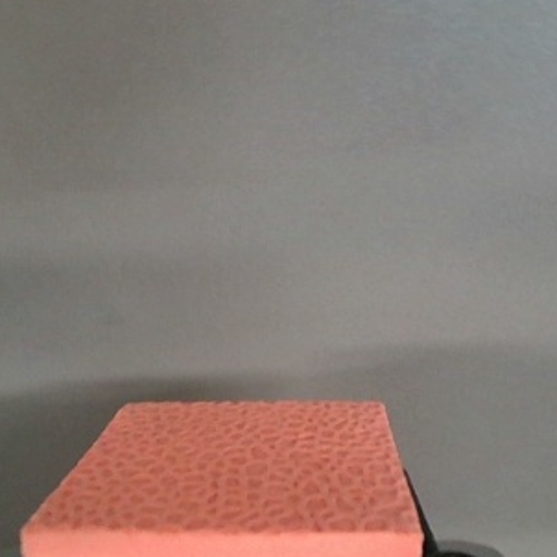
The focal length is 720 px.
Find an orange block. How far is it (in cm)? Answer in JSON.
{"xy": [225, 541], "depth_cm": 10.3}
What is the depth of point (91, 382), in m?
0.248
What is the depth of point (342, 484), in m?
0.119
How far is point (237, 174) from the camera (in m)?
0.234
